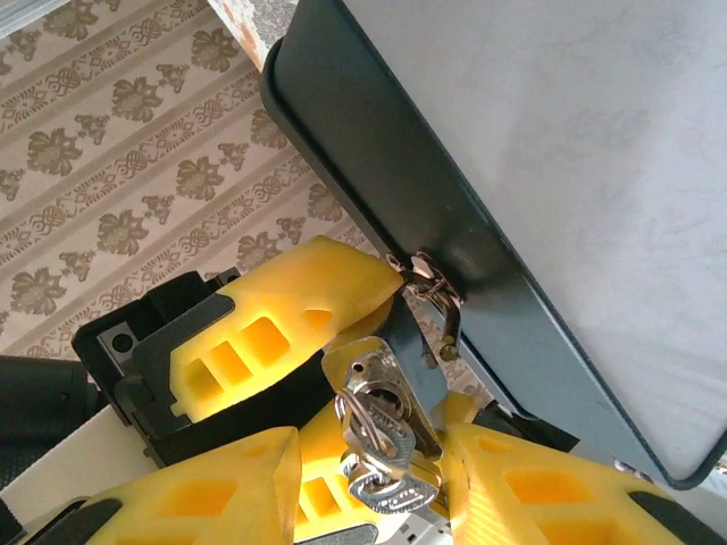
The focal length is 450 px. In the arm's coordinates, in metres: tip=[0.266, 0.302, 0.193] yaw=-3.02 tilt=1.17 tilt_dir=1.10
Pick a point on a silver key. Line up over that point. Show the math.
Silver key: pixel (389, 485)
Spot straight below the gripper: (428, 394)
Error right in the image ≈ 0.008 m, after correcting for the viewing angle (in raw pixels, the point is left of the landing spot)
Error up in the image ≈ 0.007 m, after correcting for the viewing angle (in raw pixels, the point is below the landing spot)
Image right, in the arm's axes = (cos(yaw), sin(yaw)) = (cos(-3.02), sin(-3.02)) = (-0.993, -0.121)
Image up, in the arm's axes = (-sin(yaw), cos(yaw)) = (0.121, -0.993)
Move = error right × image right + error up × image up = 0.008 × (-0.993, -0.121) + 0.007 × (0.121, -0.993) = (-0.007, -0.008) m
Target = tip + move = (0.266, 0.302) + (-0.007, -0.008) = (0.259, 0.294) m
Distance to move = √((-0.007)² + (-0.008)²) = 0.011 m
Lined up before the move (within 0.02 m)? 0.011 < 0.02, so yes
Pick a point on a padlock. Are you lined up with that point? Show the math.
Padlock: pixel (362, 366)
Spot straight below the gripper: (428, 394)
Error right in the image ≈ -0.012 m
Error up in the image ≈ 0.014 m
Image right, in the arm's axes = (cos(yaw), sin(yaw)) = (cos(-3.02), sin(-3.02)) = (-0.993, -0.121)
Image up, in the arm's axes = (-sin(yaw), cos(yaw)) = (0.121, -0.993)
Move = error right × image right + error up × image up = -0.012 × (-0.993, -0.121) + 0.014 × (0.121, -0.993) = (0.014, -0.012) m
Target = tip + move = (0.266, 0.302) + (0.014, -0.012) = (0.280, 0.290) m
Distance to move = √(0.014² + (-0.012)²) = 0.018 m
Lined up (within 0.02 m)? 0.018 < 0.02, so yes
